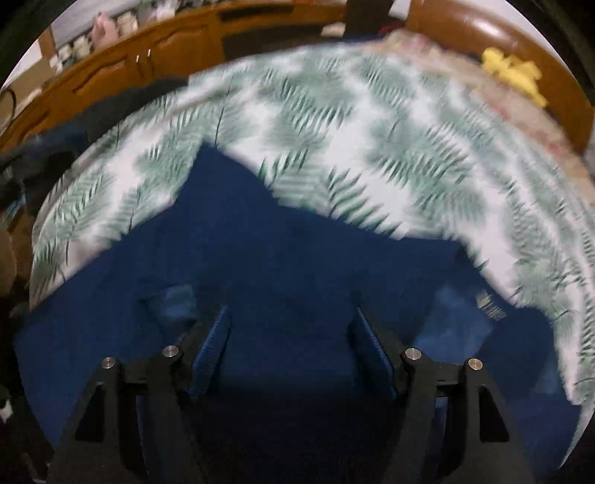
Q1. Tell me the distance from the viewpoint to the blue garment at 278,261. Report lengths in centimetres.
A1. 14.3 cm.

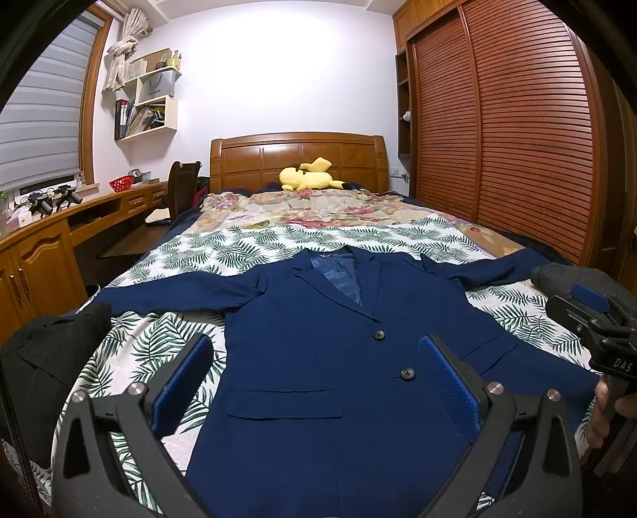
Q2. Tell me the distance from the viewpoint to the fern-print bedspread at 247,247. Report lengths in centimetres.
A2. 74.6 cm.

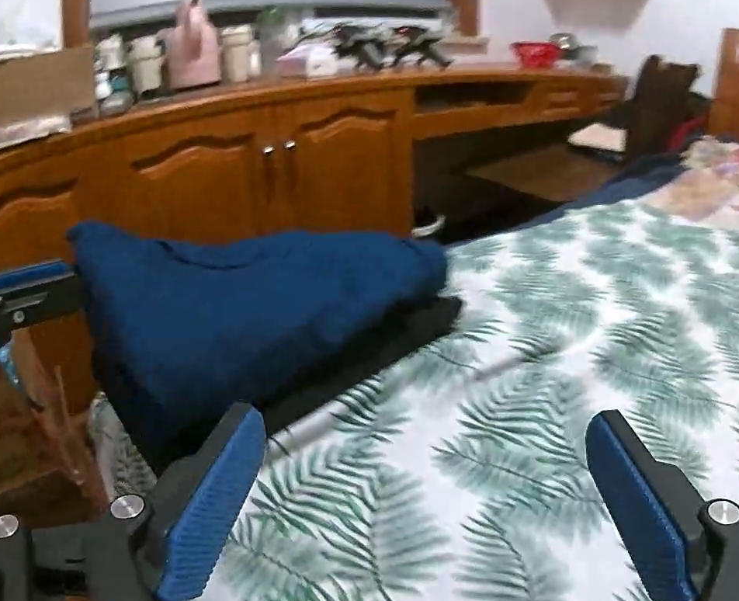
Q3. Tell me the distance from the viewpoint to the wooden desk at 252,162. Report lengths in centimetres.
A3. 99.0 cm.

